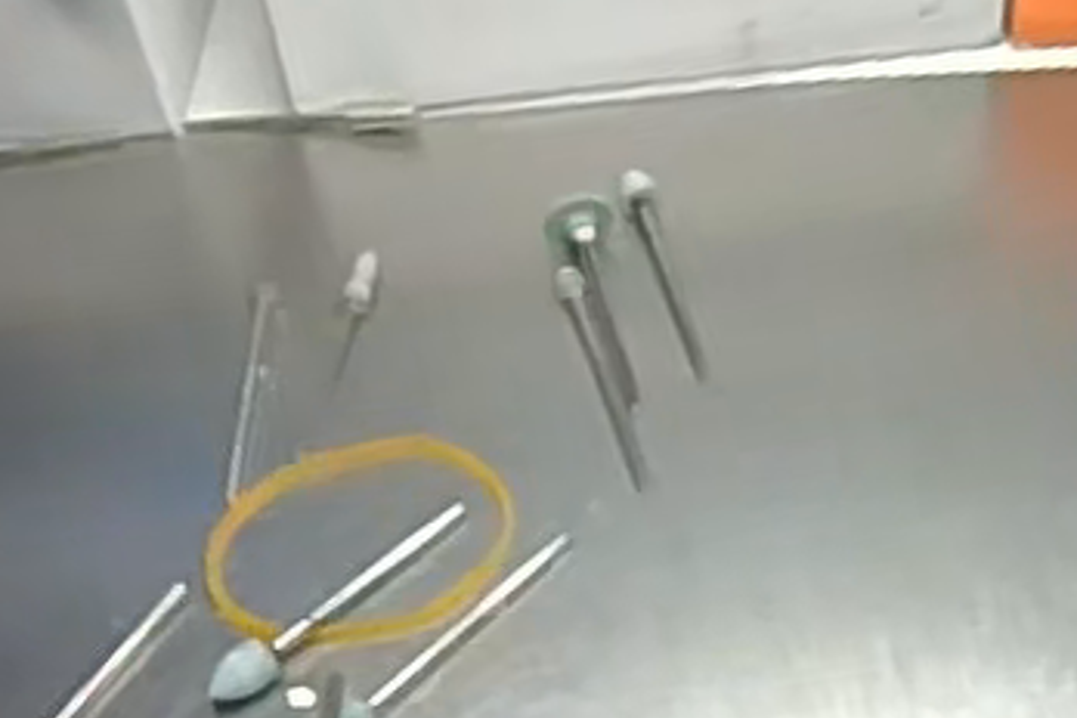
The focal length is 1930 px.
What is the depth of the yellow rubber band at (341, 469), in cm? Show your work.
Endpoints: (201, 563), (519, 523)
True size ~ 4.8 cm
Size in the image = sqrt((519 - 201)**2 + (563 - 523)**2) = 321 px
Depth = focal length * true size / size in the image = 1930 * 4.8 / 321 = 28.9 cm
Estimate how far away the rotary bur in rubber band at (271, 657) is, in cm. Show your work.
Endpoints: (208, 693), (463, 522)
True size ~ 4.5 cm
Size in the image = sqrt((463 - 208)**2 + (693 - 522)**2) = 307 px
Depth = focal length * true size / size in the image = 1930 * 4.5 / 307 = 28.3 cm
